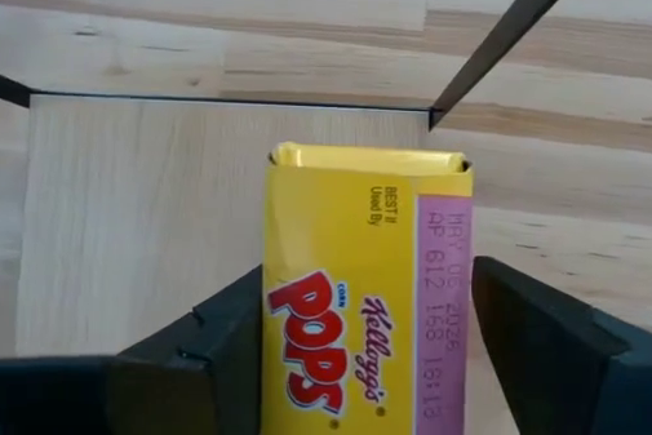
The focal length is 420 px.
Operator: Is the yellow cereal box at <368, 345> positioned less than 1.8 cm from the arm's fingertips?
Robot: No
